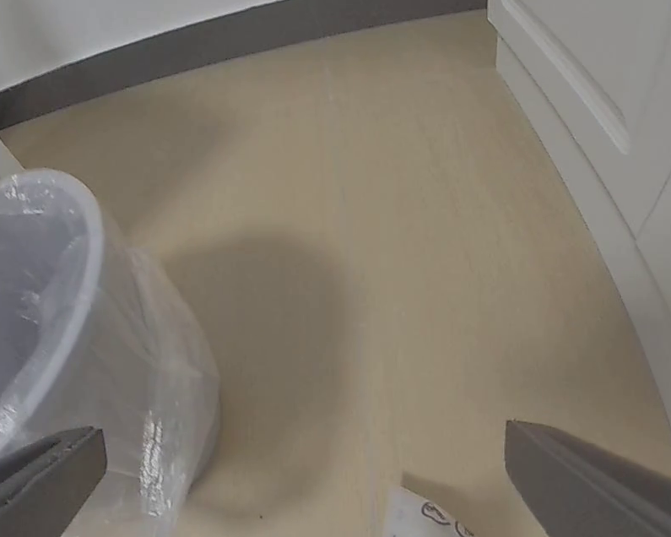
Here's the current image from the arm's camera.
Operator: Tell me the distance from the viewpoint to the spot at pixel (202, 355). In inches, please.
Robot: Roughly 10.6 in
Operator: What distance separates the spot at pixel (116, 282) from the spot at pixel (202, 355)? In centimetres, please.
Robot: Roughly 7.8 cm
